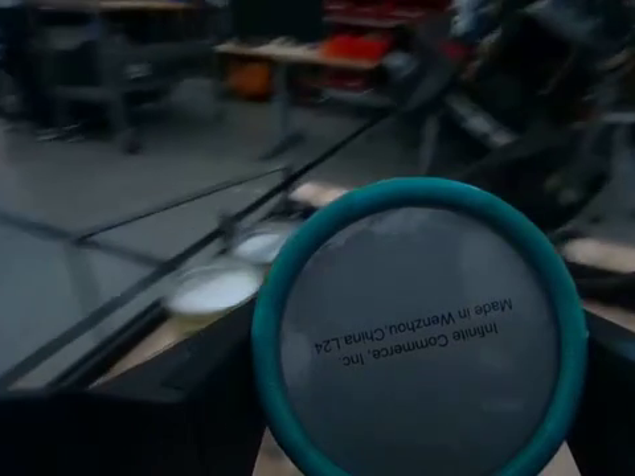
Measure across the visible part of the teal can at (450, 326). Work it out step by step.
Real size ≈ 6.1 cm
Endpoints: (252, 326), (585, 326)
Size in pixels = 585 - 252 = 333 px
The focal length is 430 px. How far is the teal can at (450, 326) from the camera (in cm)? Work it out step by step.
Depth = focal length * real size / size in pixels = 430 * 6.1 / 333 = 7.9 cm
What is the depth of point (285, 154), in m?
3.416
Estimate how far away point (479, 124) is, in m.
0.308
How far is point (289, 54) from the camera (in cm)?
296.8
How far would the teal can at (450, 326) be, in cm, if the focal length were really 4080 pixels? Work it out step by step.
Depth = focal length * real size / size in pixels = 4080 * 6.1 / 333 = 74.7 cm
